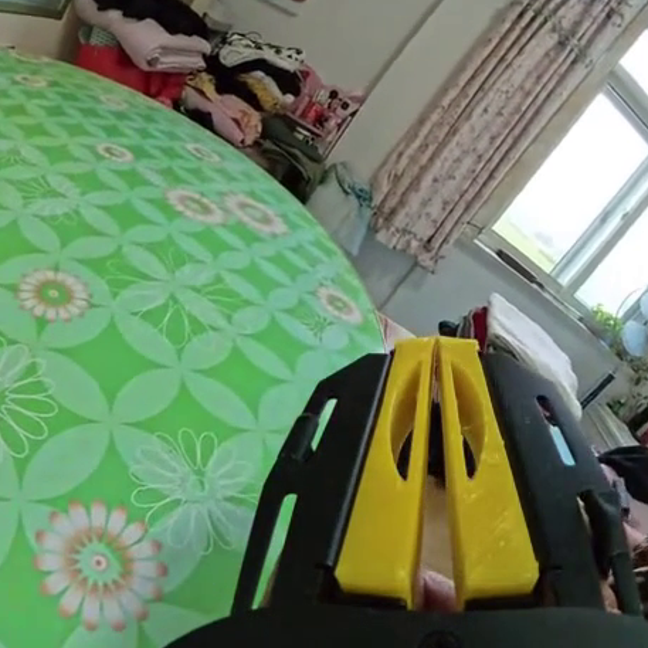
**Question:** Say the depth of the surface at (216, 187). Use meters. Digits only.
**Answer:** 0.618

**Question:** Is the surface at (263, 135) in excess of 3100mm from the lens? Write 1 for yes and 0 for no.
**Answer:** 0

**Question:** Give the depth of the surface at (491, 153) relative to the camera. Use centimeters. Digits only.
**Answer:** 172.6

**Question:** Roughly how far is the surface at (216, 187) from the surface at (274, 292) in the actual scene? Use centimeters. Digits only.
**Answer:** 26.1

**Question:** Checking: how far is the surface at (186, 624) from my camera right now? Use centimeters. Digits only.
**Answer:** 16.0

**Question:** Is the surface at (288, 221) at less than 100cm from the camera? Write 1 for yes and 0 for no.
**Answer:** 1

